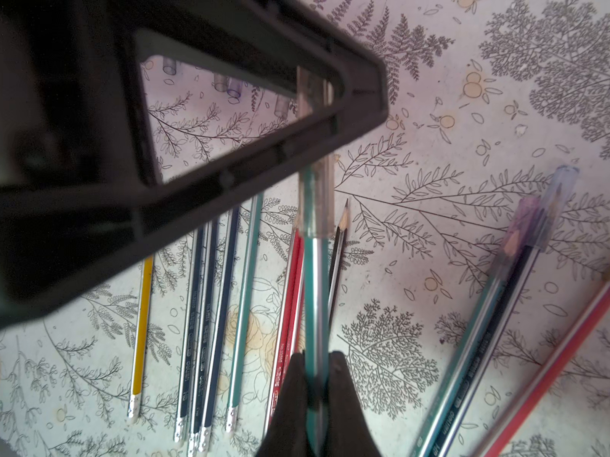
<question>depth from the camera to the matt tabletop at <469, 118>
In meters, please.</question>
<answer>0.159 meters</answer>
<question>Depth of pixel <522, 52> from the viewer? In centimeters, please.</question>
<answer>15.4 centimeters</answer>
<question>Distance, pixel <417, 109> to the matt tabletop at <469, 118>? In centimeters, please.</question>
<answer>3.2 centimeters</answer>
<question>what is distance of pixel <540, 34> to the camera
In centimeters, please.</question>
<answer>15.3 centimeters</answer>
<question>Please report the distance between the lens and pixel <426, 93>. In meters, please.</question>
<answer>0.167 meters</answer>
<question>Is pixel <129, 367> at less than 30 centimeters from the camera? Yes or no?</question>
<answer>yes</answer>
